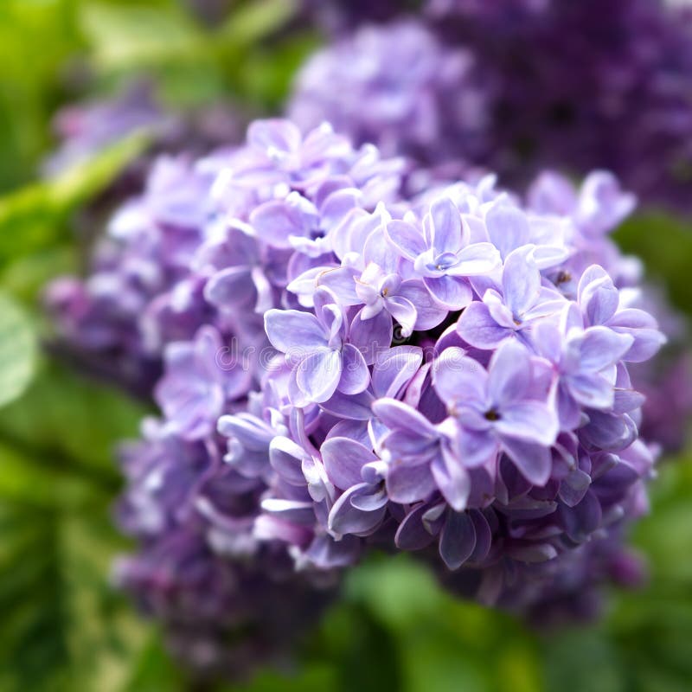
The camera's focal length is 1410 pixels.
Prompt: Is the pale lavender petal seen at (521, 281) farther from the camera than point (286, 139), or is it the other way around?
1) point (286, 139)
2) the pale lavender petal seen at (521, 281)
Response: 1) point (286, 139)

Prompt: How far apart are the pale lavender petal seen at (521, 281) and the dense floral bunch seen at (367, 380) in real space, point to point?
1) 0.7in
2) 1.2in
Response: 2) 1.2in

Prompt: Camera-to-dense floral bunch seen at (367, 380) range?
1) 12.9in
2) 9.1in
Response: 2) 9.1in

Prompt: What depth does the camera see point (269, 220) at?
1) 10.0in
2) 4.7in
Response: 1) 10.0in

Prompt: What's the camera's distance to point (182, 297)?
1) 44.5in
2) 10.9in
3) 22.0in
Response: 2) 10.9in

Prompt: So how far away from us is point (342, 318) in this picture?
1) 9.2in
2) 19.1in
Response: 1) 9.2in

